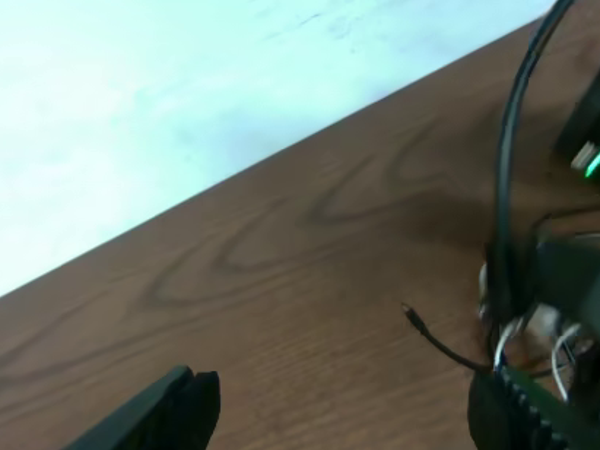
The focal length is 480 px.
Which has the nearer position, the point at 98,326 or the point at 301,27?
the point at 301,27

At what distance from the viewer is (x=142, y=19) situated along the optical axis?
1.300 ft

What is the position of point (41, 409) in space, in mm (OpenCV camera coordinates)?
(-262, 189, 506)

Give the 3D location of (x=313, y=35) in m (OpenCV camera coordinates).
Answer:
(0.013, -0.182, 0.456)

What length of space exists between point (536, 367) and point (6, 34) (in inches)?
19.16

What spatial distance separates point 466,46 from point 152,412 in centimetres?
55.6

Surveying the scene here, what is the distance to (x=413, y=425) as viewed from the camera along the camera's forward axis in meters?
0.381

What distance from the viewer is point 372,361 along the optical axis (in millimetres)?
417

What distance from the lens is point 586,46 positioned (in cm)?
49.6

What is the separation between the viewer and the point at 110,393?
0.489 metres

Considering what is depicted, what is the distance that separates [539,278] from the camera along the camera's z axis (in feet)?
0.679

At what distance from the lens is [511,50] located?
0.525 meters

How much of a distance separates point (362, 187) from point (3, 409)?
0.442 m

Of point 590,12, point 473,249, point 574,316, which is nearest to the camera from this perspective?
point 574,316

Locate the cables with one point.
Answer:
(559, 344)

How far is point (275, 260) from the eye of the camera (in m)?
0.498

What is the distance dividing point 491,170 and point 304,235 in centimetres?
20.3

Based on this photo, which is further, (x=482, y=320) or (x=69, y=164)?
(x=69, y=164)
